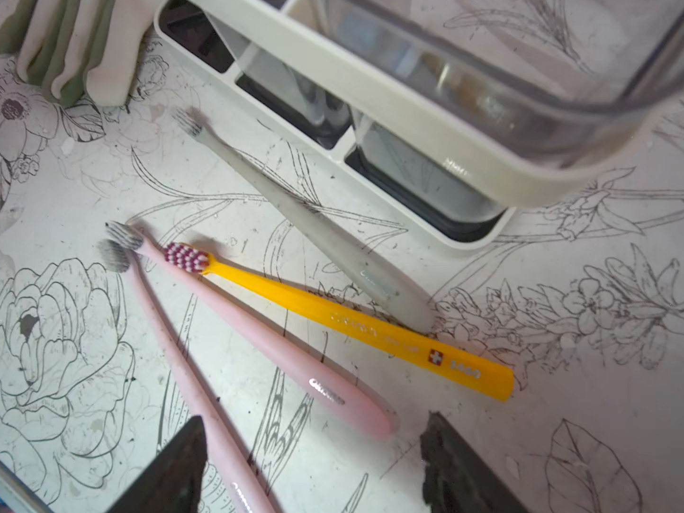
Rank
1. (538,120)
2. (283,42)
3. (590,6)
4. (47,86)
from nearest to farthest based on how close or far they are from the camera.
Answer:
(538,120), (283,42), (590,6), (47,86)

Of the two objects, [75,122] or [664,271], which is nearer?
[664,271]

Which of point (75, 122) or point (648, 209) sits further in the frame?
point (75, 122)

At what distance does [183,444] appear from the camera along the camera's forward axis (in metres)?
0.079

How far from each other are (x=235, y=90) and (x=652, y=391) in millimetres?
231

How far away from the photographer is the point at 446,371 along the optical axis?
145 mm

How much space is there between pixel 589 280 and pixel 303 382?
13.6cm

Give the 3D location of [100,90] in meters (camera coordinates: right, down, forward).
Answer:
(-0.157, -0.101, 0.193)

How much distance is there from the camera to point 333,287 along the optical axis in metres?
0.167

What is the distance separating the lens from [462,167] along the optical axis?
78mm

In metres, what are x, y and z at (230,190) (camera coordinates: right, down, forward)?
(-0.066, -0.036, 0.182)

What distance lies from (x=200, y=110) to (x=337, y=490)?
21.1cm

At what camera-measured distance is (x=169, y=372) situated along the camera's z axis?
0.172 metres

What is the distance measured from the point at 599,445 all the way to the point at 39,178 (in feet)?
1.132

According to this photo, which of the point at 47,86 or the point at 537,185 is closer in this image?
the point at 537,185

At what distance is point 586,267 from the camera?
6.03 inches

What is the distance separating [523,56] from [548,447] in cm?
17.3

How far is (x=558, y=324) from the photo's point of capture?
151 mm

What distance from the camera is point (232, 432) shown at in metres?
0.164

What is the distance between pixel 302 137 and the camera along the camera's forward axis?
15.9cm

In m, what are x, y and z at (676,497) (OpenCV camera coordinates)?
(0.129, 0.087, 0.138)

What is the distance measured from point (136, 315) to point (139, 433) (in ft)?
0.200

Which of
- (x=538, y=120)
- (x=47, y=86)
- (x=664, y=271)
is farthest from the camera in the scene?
(x=47, y=86)
